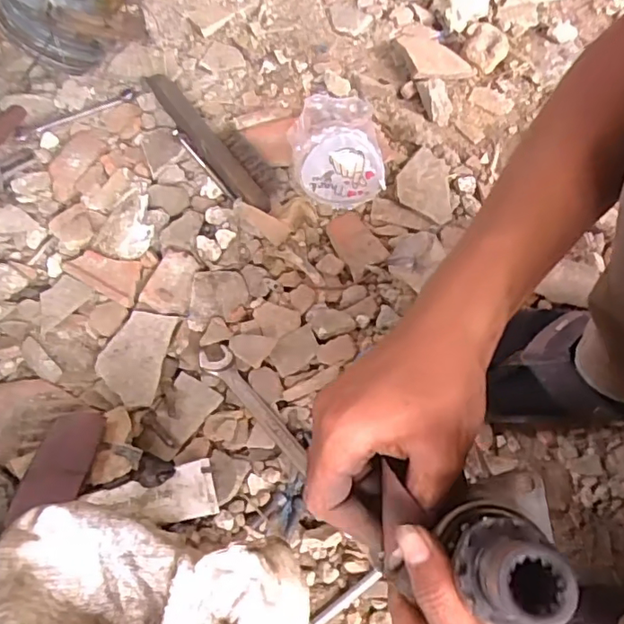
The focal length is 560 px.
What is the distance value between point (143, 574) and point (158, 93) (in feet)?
1.737

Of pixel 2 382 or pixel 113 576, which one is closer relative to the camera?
pixel 113 576

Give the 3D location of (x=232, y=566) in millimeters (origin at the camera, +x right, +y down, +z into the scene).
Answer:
(-45, 143, 318)

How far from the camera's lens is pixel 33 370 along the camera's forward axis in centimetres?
53.8

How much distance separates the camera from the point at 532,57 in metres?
0.697

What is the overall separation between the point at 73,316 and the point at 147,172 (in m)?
0.184

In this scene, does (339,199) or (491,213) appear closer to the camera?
(491,213)

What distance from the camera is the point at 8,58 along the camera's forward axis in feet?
2.340

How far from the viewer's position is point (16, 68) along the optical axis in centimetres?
71.0

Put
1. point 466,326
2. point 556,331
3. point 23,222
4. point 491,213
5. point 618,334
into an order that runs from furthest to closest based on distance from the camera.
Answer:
1. point 23,222
2. point 556,331
3. point 618,334
4. point 491,213
5. point 466,326

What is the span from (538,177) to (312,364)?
0.953ft

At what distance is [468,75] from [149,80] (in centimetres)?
38.9

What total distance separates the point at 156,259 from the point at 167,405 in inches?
6.18

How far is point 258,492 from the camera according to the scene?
488mm

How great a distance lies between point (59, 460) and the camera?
46.6cm

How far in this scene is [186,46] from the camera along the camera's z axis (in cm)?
70.9

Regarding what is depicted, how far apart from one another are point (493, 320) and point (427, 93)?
441mm

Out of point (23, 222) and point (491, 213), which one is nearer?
point (491, 213)

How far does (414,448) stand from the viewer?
0.914ft

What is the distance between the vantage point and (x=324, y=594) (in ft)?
1.518

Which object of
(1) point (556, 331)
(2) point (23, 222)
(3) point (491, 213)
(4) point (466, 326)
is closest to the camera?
(4) point (466, 326)

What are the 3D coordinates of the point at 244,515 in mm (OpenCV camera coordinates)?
(-58, 175, 485)

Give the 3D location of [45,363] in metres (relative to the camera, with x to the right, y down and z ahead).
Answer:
(-0.255, 0.049, 0.527)
